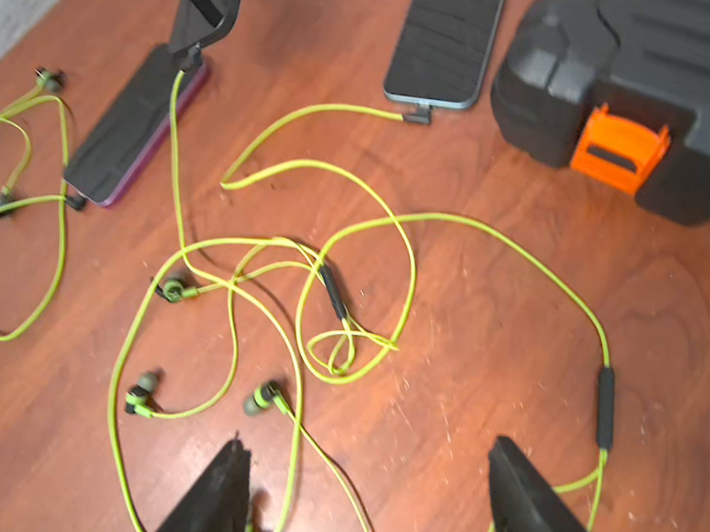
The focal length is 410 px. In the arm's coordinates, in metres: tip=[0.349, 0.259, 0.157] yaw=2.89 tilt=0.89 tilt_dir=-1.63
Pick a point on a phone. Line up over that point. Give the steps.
Phone: pixel (449, 29)
Going straight down, the gripper lands at: (433, 438)
Gap right in the image ≈ 0.026 m
Gap up in the image ≈ 0.256 m
Image right, in the arm's axes = (cos(yaw), sin(yaw)) = (cos(2.89), sin(2.89)) = (-0.969, 0.249)
Image up, in the arm's axes = (-sin(yaw), cos(yaw)) = (-0.249, -0.969)
Move = gap right * image right + gap up * image up = 0.026 * (-0.969, 0.249) + 0.256 * (-0.249, -0.969) = (-0.089, -0.242) m
Target = tip + move = (0.349, 0.259) + (-0.089, -0.242) = (0.260, 0.017) m
Length of the move = sqrt((-0.089)^2 + (-0.242)^2) = 0.258 m
Lined up already (within 0.02 m)? 0.258 >= 0.02, so no
